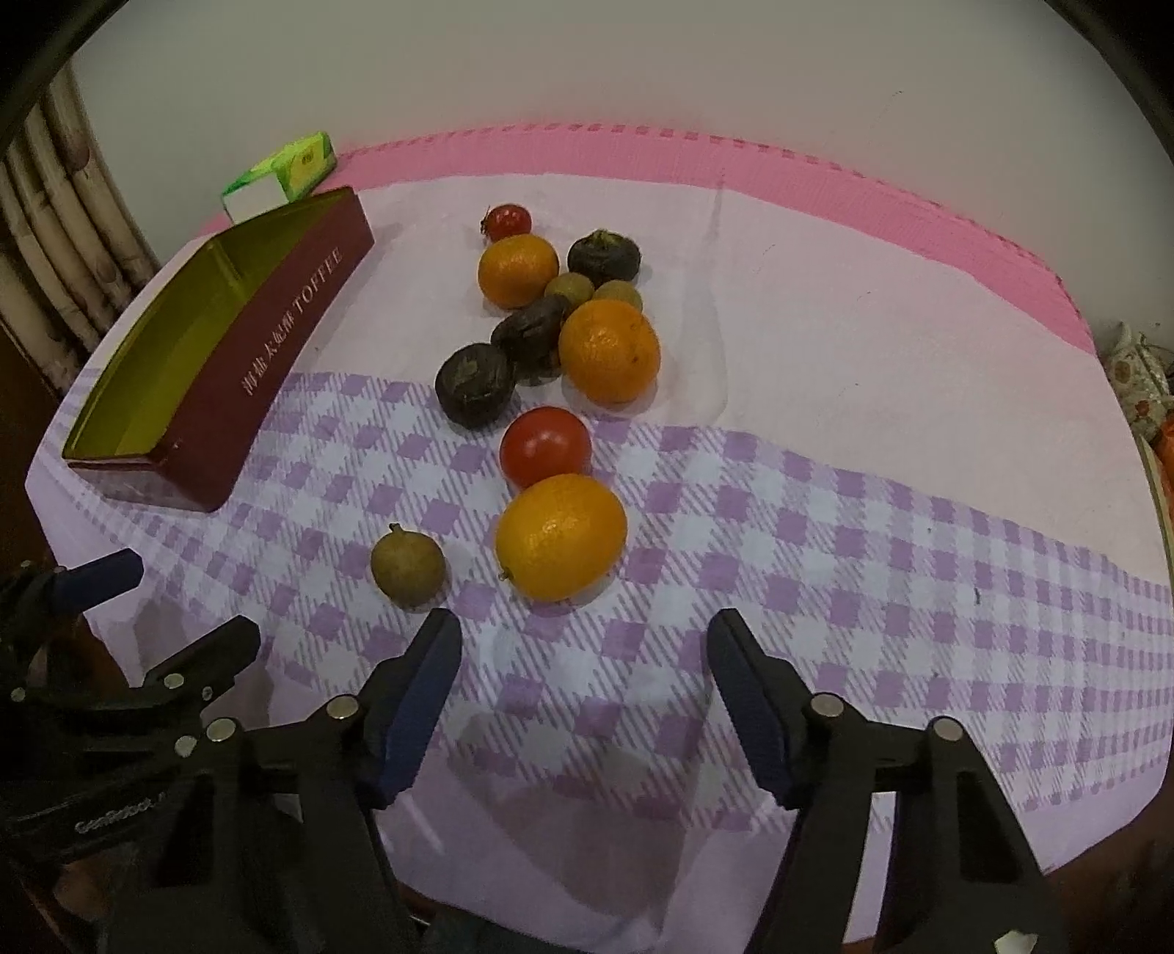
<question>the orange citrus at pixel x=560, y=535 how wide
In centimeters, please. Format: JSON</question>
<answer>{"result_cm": 4.1}</answer>
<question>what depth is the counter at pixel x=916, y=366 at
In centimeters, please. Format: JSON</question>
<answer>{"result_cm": 19.3}</answer>
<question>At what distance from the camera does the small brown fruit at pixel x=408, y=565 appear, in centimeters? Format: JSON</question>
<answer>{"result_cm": 13.3}</answer>
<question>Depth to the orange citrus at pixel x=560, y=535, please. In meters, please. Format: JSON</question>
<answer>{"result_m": 0.129}</answer>
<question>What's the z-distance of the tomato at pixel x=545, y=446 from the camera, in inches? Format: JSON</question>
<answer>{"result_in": 5.8}</answer>
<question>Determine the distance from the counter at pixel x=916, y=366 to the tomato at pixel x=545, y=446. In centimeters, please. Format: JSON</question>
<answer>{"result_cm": 20.9}</answer>
